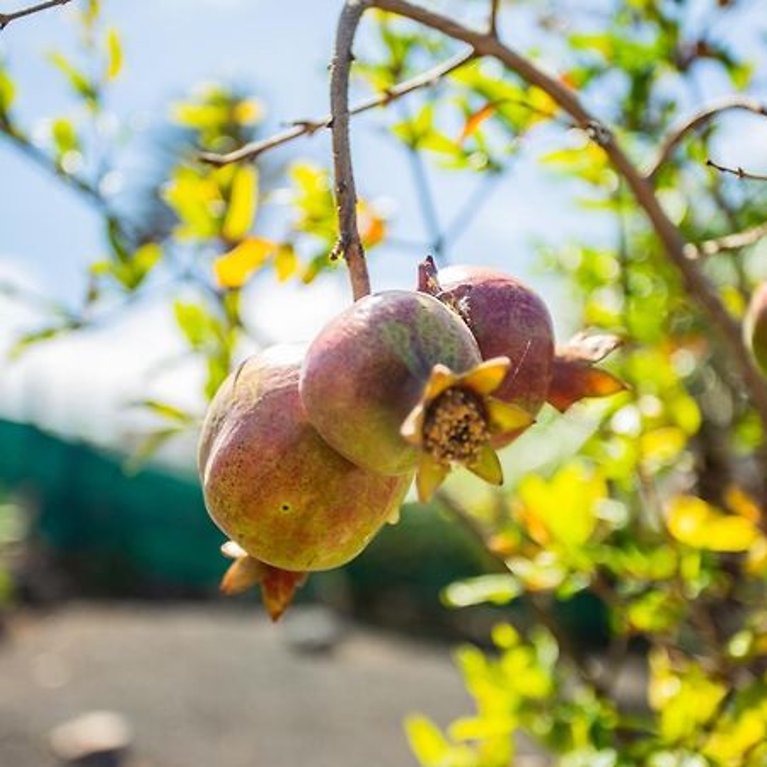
Operator: Could you work out the distance between the unripe pomegranate at pixel (x=285, y=476) and the thin twig at pixel (x=357, y=109)? Answer in centimetres. Leave out the unit.
Robot: 19.4
Operator: Tell me how far into the scene the spot at pixel (x=292, y=432) sits, measured from the camera. Answer in centimetres. Leave out the unit.
Robot: 53.7
Operator: Estimate the extra distance from the camera to the green leaf at pixel (x=167, y=411) compared with the unripe pomegranate at pixel (x=285, y=476). Answer in centimetres. Leave out the unit.
Robot: 37.0
